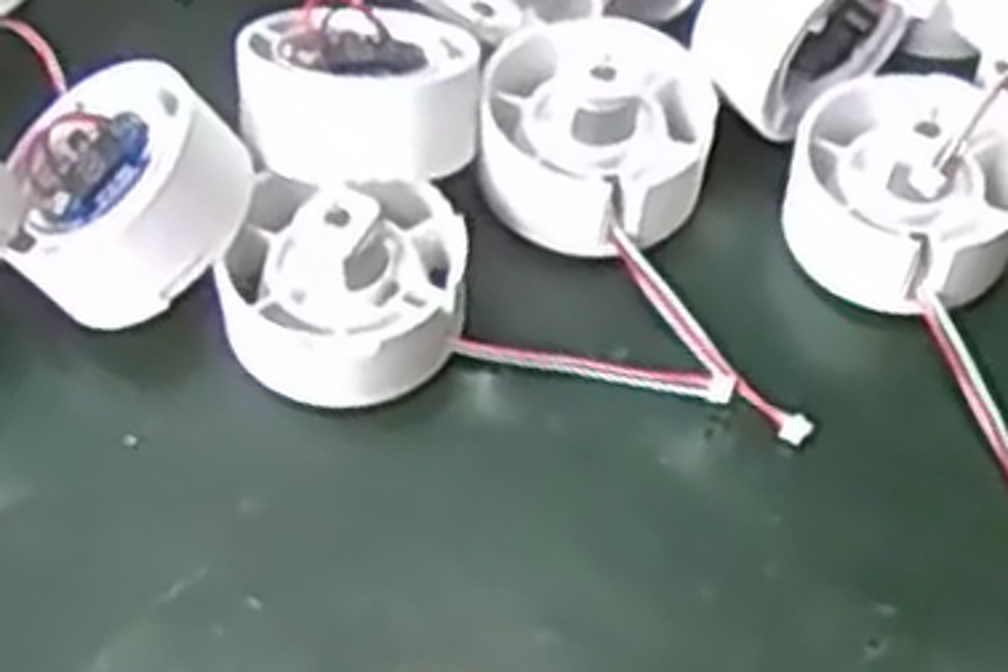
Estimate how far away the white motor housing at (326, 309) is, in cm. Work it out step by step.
Edge pixels: (216, 294), (465, 294)
Real size ≈ 5.5 cm
Size in pixels = 465 - 216 = 249 px
Focal length ≈ 1730 px
Depth = focal length · real size / size in pixels = 1730 · 5.5 / 249 = 38.2 cm
